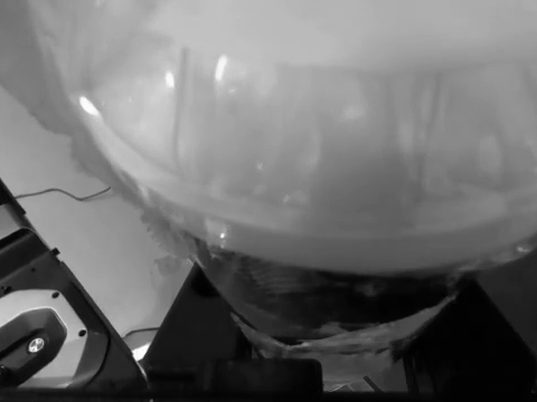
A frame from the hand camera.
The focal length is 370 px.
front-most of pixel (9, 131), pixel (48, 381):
Pixel (48, 381).
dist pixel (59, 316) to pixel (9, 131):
161.5 centimetres.
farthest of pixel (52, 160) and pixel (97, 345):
Pixel (52, 160).
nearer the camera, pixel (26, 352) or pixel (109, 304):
Pixel (26, 352).
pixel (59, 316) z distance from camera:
40.4 centimetres.
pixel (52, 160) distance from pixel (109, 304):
70.7 centimetres.
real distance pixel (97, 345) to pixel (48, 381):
5.3 centimetres.
